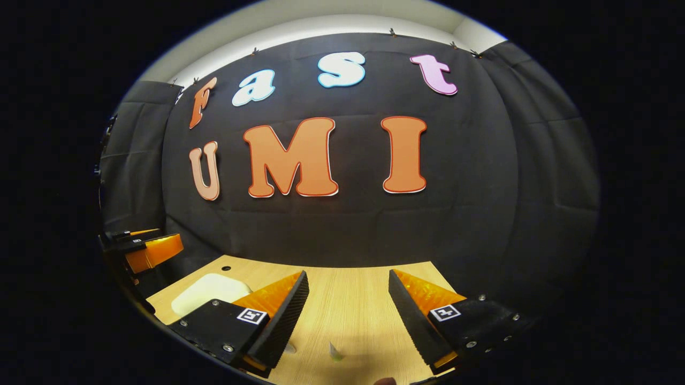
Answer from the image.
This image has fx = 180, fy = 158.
Looking at this photo, what's the depth of the surface at (x=412, y=117) in centimeters? No need to be exact.
53
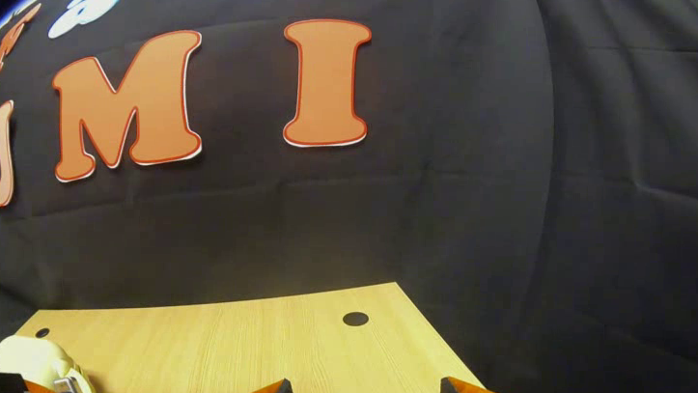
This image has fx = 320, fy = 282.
Looking at this photo, what's the depth of the surface at (x=305, y=71) in centimeters? No need to be exact.
57
